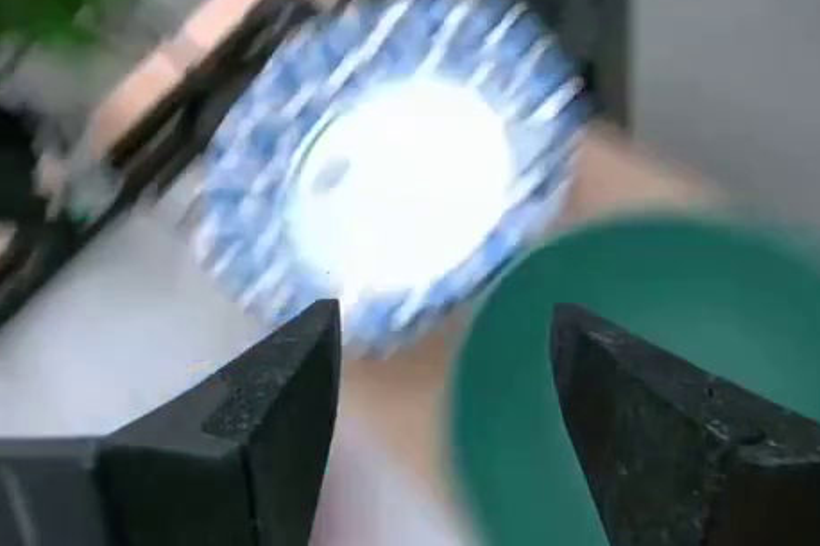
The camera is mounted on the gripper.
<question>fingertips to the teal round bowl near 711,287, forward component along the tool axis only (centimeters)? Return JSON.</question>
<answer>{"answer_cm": 13.4}</answer>
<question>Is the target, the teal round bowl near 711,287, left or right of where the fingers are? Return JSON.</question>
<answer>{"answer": "right"}</answer>
